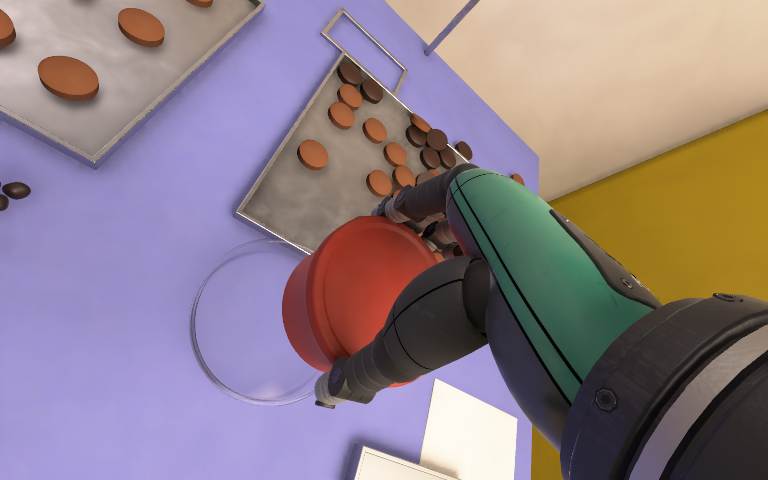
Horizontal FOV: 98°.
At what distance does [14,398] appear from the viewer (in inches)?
13.66

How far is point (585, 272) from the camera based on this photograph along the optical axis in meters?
0.08

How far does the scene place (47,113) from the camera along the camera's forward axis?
43.5cm

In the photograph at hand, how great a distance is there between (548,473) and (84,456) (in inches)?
48.38

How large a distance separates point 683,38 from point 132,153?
4.897 feet

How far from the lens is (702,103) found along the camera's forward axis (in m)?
1.17

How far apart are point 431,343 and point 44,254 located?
0.51 metres

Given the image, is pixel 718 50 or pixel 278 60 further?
pixel 718 50

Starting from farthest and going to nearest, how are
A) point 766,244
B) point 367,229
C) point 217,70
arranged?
point 766,244 → point 217,70 → point 367,229

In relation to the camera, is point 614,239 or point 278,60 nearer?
point 278,60

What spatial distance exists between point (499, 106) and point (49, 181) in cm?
139.4

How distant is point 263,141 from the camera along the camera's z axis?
0.61 meters

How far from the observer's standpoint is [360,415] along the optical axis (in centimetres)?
55.6

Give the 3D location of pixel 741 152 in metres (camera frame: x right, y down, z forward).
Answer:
(1.198, -0.293, 1.125)

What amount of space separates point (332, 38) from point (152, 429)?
82.7cm

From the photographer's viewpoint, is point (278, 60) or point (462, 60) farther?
point (462, 60)

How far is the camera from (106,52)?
1.640 ft

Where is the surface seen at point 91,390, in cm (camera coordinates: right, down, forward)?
(-33.3, 17.1, 38.2)

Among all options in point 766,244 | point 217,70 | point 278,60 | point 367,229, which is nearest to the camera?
point 367,229

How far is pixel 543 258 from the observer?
8.5 cm

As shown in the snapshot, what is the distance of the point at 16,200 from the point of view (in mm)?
396

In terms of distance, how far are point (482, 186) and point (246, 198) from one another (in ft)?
1.62

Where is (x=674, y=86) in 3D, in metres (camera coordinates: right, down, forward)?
(0.997, -0.527, 1.152)
